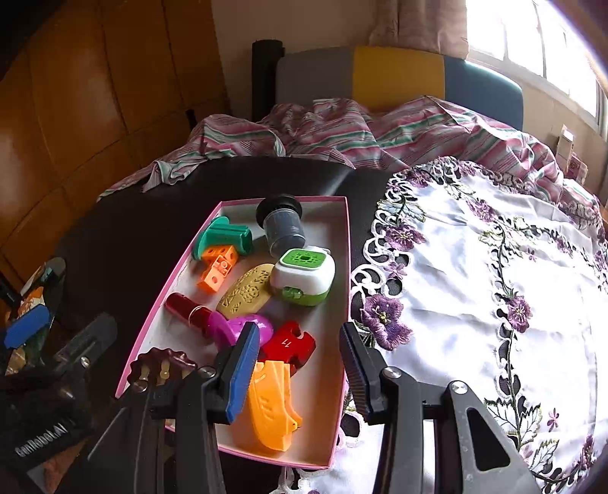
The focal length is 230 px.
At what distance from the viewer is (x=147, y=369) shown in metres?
0.13

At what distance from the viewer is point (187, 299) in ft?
0.71

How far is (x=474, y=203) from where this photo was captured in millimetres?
329

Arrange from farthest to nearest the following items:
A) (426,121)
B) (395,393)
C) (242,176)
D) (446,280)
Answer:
(426,121), (242,176), (446,280), (395,393)

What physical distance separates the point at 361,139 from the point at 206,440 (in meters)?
0.68

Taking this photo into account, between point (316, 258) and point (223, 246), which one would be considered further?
point (223, 246)

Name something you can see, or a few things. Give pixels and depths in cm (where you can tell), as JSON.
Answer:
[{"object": "green-and-white box", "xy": [304, 273], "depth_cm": 18.7}, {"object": "white embroidered cloth", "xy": [493, 284], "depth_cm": 21.6}, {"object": "magenta ring toy", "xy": [238, 325]}, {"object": "pink-rimmed tray", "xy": [345, 266]}, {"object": "grey cup", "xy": [283, 225], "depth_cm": 25.0}]

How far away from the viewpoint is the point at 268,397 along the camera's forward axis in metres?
0.13

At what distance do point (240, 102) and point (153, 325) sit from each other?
4.980 feet

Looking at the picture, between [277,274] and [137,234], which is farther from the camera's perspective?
[137,234]

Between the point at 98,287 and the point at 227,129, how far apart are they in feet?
2.04

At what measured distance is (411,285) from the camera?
0.750ft

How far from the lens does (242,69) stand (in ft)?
3.40

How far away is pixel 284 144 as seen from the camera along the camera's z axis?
0.68 m

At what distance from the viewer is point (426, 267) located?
0.803 feet

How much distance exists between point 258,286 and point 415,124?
2.235 feet

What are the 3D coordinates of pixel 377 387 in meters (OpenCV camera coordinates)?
(0.028, 0.043, 0.071)

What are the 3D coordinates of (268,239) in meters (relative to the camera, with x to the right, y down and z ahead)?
(-0.034, -0.028, 0.257)
